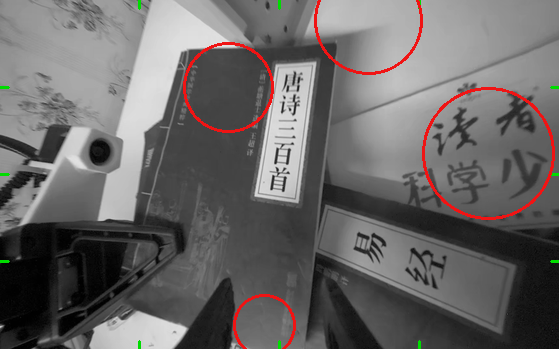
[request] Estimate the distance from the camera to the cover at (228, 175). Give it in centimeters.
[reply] 15.2 centimetres
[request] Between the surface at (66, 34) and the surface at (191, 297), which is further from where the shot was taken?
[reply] the surface at (66, 34)
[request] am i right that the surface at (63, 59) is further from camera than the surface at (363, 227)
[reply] yep
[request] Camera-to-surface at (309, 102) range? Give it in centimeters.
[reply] 14.8 centimetres
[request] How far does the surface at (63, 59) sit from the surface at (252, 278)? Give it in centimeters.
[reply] 63.5 centimetres
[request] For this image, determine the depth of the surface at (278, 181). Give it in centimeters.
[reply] 14.3 centimetres
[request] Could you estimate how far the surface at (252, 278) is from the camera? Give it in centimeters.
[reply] 13.6 centimetres
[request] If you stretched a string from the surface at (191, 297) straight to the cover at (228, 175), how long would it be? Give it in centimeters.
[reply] 7.7 centimetres
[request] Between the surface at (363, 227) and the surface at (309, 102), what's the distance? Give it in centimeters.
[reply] 8.3 centimetres
